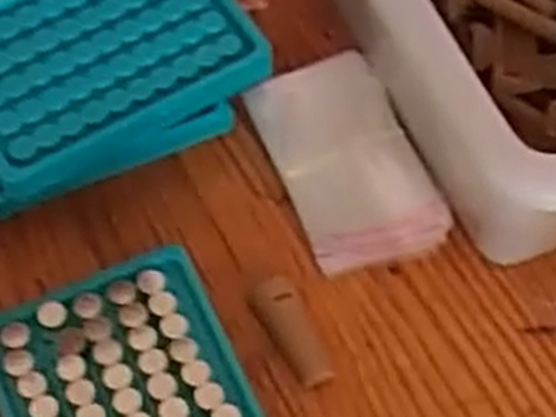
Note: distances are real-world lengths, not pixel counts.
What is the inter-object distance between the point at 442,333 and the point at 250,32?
0.522 feet

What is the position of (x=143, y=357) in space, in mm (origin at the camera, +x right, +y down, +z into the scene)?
(-55, 61, 456)

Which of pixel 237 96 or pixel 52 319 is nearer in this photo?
pixel 52 319

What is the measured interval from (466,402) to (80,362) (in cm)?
16.2

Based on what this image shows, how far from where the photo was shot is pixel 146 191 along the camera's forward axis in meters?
0.512

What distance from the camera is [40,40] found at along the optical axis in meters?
0.503

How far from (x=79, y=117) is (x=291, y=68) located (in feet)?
0.367

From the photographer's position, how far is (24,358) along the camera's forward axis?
45.7 centimetres

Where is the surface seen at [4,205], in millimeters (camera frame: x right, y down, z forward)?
(-119, -1, 490)

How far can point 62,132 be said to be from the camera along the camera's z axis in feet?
1.579

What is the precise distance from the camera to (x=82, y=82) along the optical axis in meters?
0.493

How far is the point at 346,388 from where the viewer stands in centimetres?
46.9

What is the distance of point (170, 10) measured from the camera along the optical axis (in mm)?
514

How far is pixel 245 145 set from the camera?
524 mm

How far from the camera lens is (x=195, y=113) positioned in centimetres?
50.9

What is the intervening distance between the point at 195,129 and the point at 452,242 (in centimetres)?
12.8

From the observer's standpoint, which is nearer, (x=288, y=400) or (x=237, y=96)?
(x=288, y=400)

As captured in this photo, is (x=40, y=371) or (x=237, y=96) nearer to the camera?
(x=40, y=371)

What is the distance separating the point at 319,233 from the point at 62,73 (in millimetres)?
134

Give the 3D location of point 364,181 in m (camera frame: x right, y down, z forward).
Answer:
(0.040, -0.012, 0.512)

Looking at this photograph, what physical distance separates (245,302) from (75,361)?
0.077 metres
